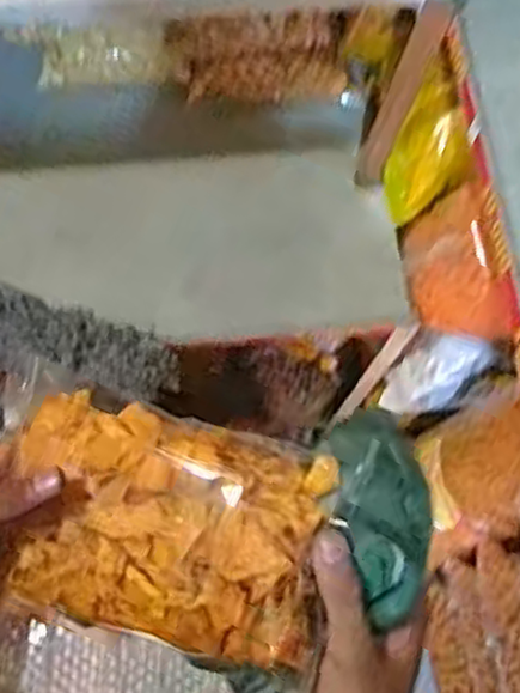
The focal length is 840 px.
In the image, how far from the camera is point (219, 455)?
17.13 inches

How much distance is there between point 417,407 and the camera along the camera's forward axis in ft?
3.767

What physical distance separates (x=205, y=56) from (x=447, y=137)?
331 millimetres

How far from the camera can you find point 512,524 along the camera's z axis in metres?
1.013

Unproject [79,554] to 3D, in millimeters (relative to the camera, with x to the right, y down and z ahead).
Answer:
(-94, 108, 438)

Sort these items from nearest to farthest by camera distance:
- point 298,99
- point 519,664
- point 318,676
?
point 318,676
point 519,664
point 298,99

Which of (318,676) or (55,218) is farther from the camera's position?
(55,218)

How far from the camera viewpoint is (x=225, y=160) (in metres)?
1.137

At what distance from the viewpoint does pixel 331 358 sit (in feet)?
4.004

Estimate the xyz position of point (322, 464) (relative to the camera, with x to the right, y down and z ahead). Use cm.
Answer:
(3.1, 5.9, 42.7)

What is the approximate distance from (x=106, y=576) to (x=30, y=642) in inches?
40.62

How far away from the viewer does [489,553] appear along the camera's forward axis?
104.0 cm

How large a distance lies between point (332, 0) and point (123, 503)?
560 mm

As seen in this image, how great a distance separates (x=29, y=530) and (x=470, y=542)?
0.745 m

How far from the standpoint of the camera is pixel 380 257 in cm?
111.3

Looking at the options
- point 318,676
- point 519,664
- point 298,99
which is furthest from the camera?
point 298,99

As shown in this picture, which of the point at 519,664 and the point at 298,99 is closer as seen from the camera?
the point at 519,664

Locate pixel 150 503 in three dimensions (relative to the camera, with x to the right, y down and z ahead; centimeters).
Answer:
(-5.6, 8.0, 42.9)

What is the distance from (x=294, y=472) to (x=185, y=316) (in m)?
0.732

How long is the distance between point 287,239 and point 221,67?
0.239m

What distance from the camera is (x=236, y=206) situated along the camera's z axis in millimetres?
1138

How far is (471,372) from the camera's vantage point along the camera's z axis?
3.591ft
